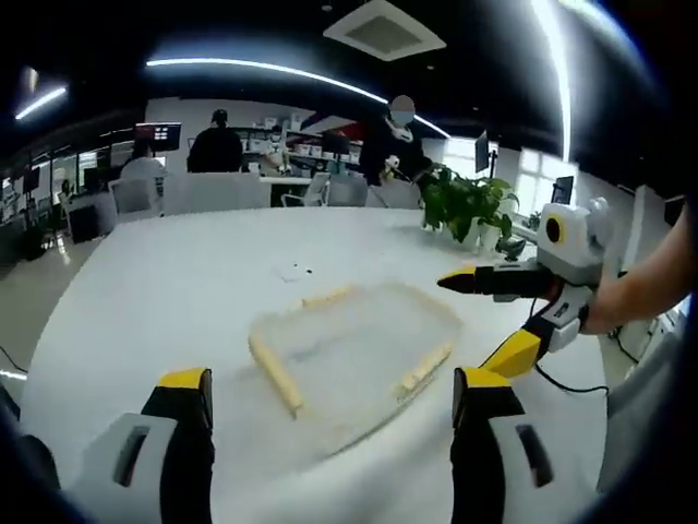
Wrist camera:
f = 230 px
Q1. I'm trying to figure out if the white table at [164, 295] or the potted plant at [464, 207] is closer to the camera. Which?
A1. From the camera's viewpoint, the closer of the white table at [164, 295] and the potted plant at [464, 207] is the white table.

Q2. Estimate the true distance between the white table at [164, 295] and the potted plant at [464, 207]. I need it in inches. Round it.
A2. As the crow flies, the white table at [164, 295] to the potted plant at [464, 207] is 31 in.

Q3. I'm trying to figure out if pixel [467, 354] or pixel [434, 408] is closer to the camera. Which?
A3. Of pixel [467, 354] and pixel [434, 408], the lower depth value goes to pixel [434, 408].

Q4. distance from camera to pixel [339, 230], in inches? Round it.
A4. From where the picture was taken, pixel [339, 230] is about 28 in away.

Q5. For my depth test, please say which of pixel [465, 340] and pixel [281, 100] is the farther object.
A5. Looking at pixel [465, 340] and pixel [281, 100], the one further back is pixel [281, 100].

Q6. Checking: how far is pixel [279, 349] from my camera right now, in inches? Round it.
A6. The distance between the camera and pixel [279, 349] comes out to 9 in.

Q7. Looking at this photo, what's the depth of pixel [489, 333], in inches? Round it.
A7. Measured from the camera, pixel [489, 333] is 12 in away.

